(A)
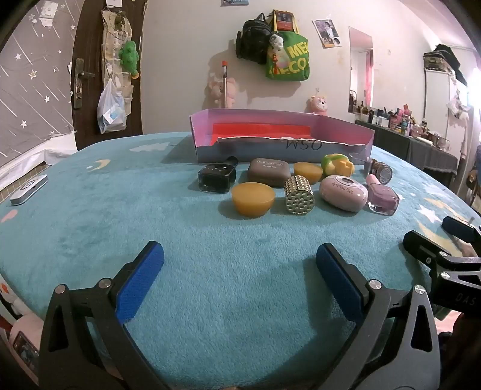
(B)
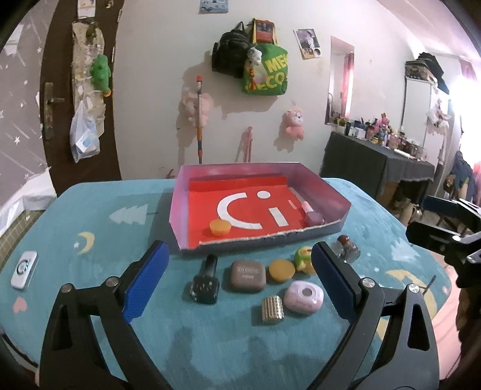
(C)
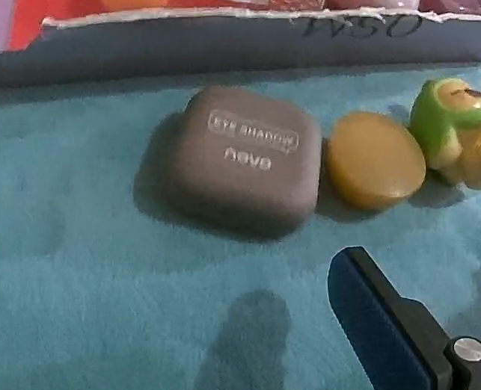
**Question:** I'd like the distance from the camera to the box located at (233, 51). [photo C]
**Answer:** 169 millimeters.

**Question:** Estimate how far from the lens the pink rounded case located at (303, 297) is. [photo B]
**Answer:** 186 millimeters.

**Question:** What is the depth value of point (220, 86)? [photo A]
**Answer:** 1142 millimeters.

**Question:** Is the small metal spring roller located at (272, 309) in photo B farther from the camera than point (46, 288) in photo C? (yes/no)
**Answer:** Yes.

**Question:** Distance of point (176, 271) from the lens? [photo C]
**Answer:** 134 millimeters.

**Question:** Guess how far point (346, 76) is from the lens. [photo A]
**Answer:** 1162 millimeters.

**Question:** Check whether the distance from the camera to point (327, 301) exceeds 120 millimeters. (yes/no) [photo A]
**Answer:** No.

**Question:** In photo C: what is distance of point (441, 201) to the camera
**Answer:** 171 millimeters.

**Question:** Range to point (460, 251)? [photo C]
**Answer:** 160 millimeters.

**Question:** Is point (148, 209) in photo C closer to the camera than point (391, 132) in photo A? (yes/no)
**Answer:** Yes.

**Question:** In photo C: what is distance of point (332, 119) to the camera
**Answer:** 183 millimeters.

